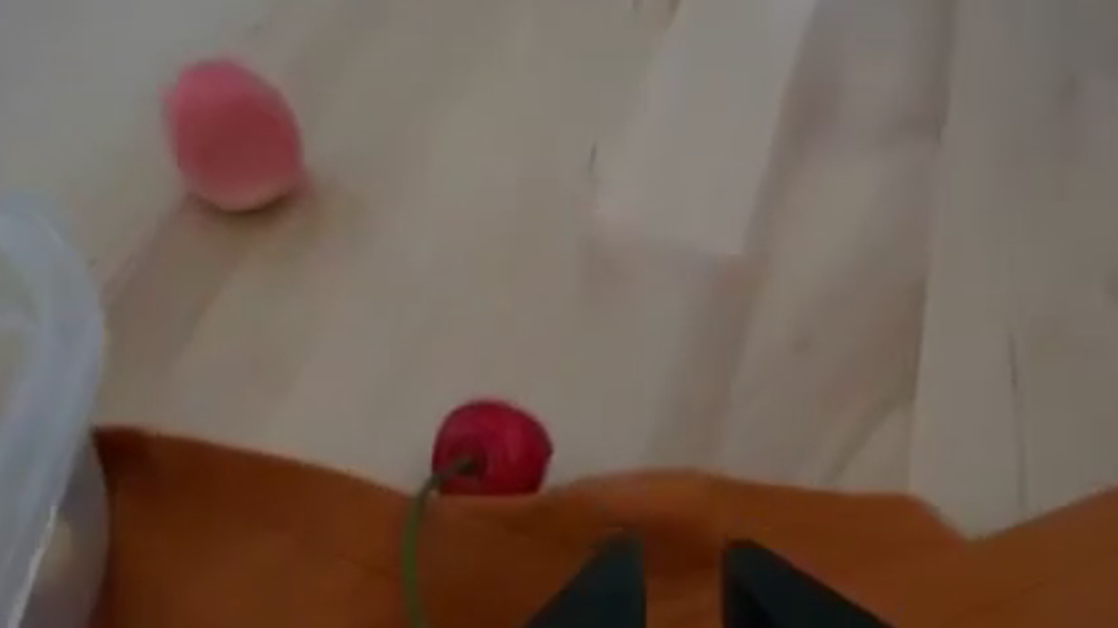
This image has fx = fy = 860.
Query: is the small red cherry located at 491,449 thinner than 1 centimeter across
True or false?
Result: false
Query: Work out how far the small red cherry located at 491,449 is from the orange ball located at 234,131. A rough figure will do.
Result: 10 centimeters
Query: 1 centimeter of clearance, enough for the orange ball located at 234,131? True or false?
Result: false
